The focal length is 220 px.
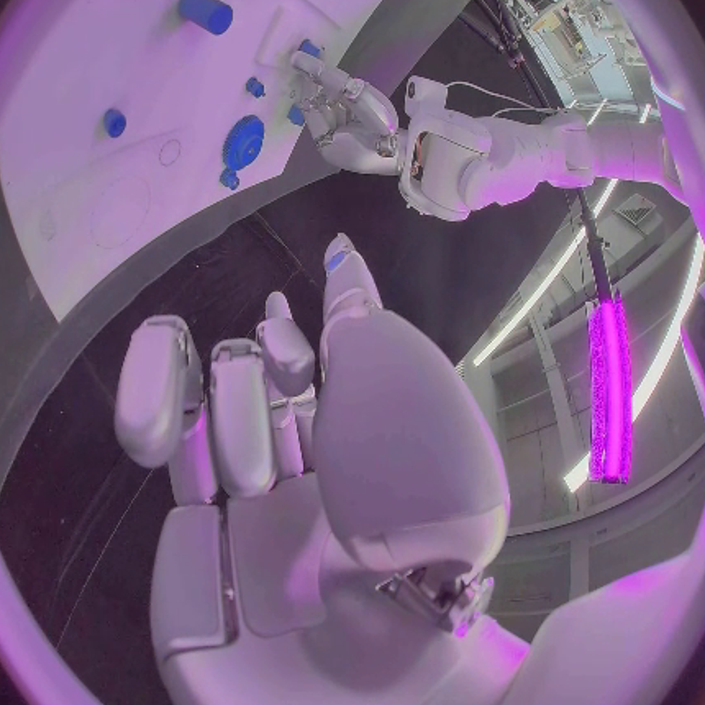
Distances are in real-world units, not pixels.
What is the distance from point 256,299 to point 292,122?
2.293 feet

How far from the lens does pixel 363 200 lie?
0.917 metres

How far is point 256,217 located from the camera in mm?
867

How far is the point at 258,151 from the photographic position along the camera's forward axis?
220 millimetres

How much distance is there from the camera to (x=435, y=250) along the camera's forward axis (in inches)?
39.97

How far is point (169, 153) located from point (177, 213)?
0.079 metres

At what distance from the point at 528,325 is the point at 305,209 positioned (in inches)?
117.05

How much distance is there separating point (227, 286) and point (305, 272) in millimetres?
366

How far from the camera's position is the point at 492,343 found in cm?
216.8

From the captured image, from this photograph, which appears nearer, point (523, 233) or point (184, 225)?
point (184, 225)

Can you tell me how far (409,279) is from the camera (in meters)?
1.096

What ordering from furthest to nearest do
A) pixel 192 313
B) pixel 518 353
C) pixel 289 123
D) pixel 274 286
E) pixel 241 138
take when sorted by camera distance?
1. pixel 518 353
2. pixel 274 286
3. pixel 192 313
4. pixel 289 123
5. pixel 241 138

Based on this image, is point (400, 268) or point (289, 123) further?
point (400, 268)

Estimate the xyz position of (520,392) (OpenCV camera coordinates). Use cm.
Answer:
(221.5, 44.4, 243.4)

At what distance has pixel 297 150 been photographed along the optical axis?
34.5 centimetres

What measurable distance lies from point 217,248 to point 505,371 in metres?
3.340

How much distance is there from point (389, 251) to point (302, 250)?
42.4 centimetres

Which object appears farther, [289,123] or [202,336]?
[202,336]

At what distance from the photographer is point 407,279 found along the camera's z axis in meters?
1.097

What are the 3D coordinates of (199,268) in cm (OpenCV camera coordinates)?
(-62.1, -27.1, 73.8)

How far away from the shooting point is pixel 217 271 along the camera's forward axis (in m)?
0.778

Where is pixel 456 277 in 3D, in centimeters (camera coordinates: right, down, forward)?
(55.4, -31.0, 107.4)

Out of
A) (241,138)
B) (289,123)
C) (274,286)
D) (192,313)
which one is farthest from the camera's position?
(274,286)
